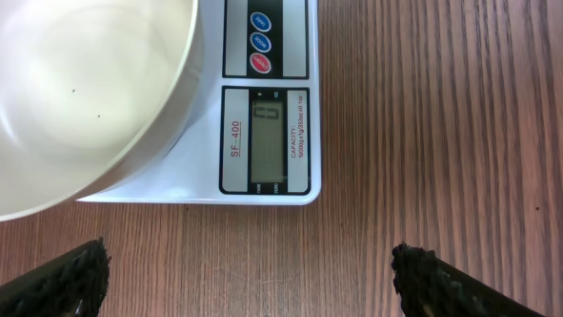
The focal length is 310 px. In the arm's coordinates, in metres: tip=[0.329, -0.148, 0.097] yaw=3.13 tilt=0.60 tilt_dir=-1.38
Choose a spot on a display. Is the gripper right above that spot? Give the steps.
Display: at (268, 110)
Spot straight below the gripper: (279, 225)
Gap right in the image ≈ -0.007 m
Gap up in the image ≈ 0.073 m
Image right, in the arm's axes = (cos(yaw), sin(yaw)) = (cos(3.13), sin(3.13)) = (-1.000, 0.012)
Image up, in the arm's axes = (-sin(yaw), cos(yaw)) = (-0.012, -1.000)
Move = gap right × image right + gap up × image up = -0.007 × (-1.000, 0.012) + 0.073 × (-0.012, -1.000) = (0.006, -0.073) m
Goal = tip + move = (0.329, -0.148) + (0.006, -0.073) = (0.335, -0.221) m
Distance to move = √(0.006² + (-0.073)²) = 0.073 m
Lined up (within 0.02 m)? 0.073 ≥ 0.02, so no
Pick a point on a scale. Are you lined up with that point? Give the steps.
Scale: at (242, 159)
Spot straight below the gripper: (279, 225)
Gap right in the image ≈ -0.021 m
Gap up in the image ≈ 0.041 m
Image right, in the arm's axes = (cos(yaw), sin(yaw)) = (cos(3.13), sin(3.13)) = (-1.000, 0.012)
Image up, in the arm's axes = (-sin(yaw), cos(yaw)) = (-0.012, -1.000)
Move = gap right × image right + gap up × image up = -0.021 × (-1.000, 0.012) + 0.041 × (-0.012, -1.000) = (0.021, -0.041) m
Goal = tip + move = (0.329, -0.148) + (0.021, -0.041) = (0.350, -0.189) m
Distance to move = √(0.021² + (-0.041)²) = 0.046 m
Lined up (within 0.02 m)? 0.046 ≥ 0.02, so no
